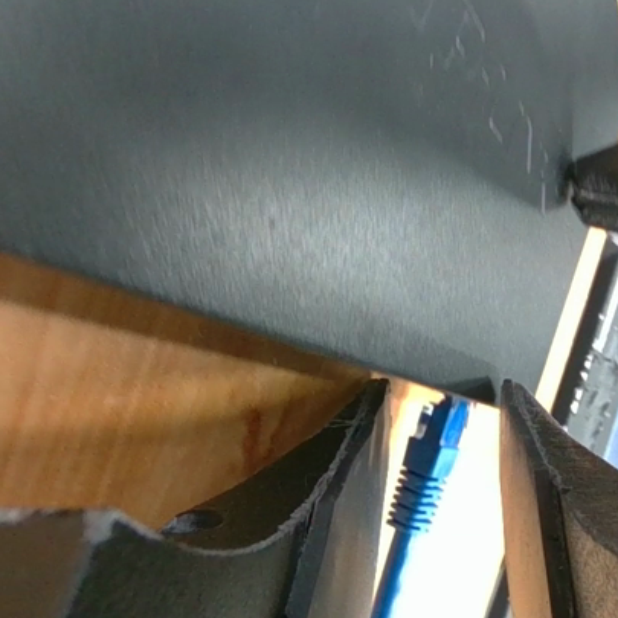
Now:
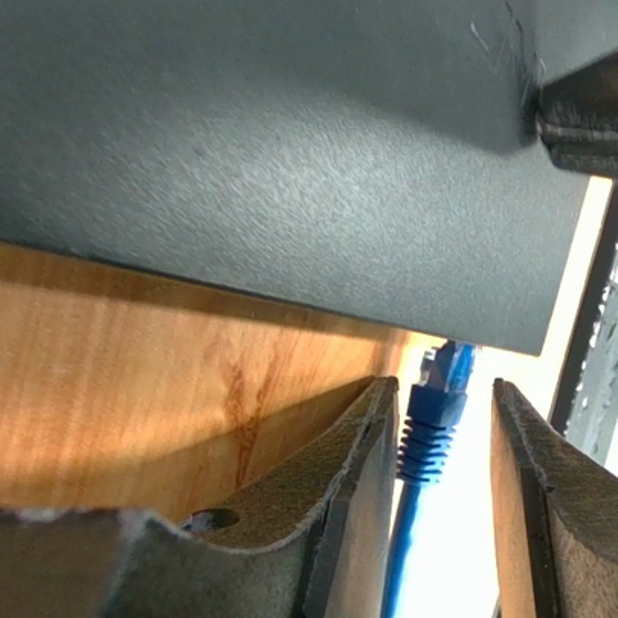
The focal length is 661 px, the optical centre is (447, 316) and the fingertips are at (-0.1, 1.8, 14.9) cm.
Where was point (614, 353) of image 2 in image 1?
[594, 419]
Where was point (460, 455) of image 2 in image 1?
[451, 503]
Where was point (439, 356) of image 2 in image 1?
[436, 412]
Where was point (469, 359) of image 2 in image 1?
[463, 416]
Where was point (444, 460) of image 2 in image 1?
[435, 510]
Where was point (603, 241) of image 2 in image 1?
[588, 313]
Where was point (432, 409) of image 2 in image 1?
[426, 461]
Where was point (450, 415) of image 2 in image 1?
[443, 468]
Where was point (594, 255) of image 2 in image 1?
[579, 326]
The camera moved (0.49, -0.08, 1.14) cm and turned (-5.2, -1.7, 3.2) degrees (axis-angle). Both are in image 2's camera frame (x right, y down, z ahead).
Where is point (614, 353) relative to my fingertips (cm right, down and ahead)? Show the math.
In image 1: (594, 419)
Lens distortion: small
With the camera's turn undone = (594, 419) rotated by (5.2, 1.7, -3.2) degrees = (617, 350)
Parallax in x = 617 - 614 = 3 px, too small to triangulate
Depth: about 37.5 cm
Right of the camera = (x - centre x) * depth / focal length = (614 - 447) * 37.5 / 661 = 9.5 cm
Down from the camera = (y - centre y) * depth / focal length = (353 - 316) * 37.5 / 661 = 2.1 cm
From the fingertips = (right, down, depth) - fingertips = (9.5, 2.1, 37.5) - (-0.1, 1.8, 14.9) = (9.6, 0.3, 22.6) cm
Between the fingers? no
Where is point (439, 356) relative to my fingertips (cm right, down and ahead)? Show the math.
In image 1: (436, 412)
Lens distortion: small
With the camera's turn undone = (436, 412) rotated by (5.2, 1.7, -3.2) degrees = (459, 351)
Parallax in x = 459 - 439 = 20 px
Pixels from centre = 459 - 447 = 12 px
Depth = (focal length * move right - pixels from centre * move ahead) / parallax = (661 * 0.49 - 12 * 1.14) / 20 = (323.89 - 13.68) / 20 = 310.21 / 20 = 15.5 cm
Right of the camera = (x - centre x) * depth / focal length = (439 - 447) * 15.5 / 661 = -0.2 cm
Down from the camera = (y - centre y) * depth / focal length = (356 - 316) * 15.5 / 661 = 0.9 cm
From the fingertips = (right, down, depth) - fingertips = (-0.2, 0.9, 15.5) - (-0.1, 1.8, 14.9) = (-0.1, -0.9, 0.6) cm
Between the fingers? maybe
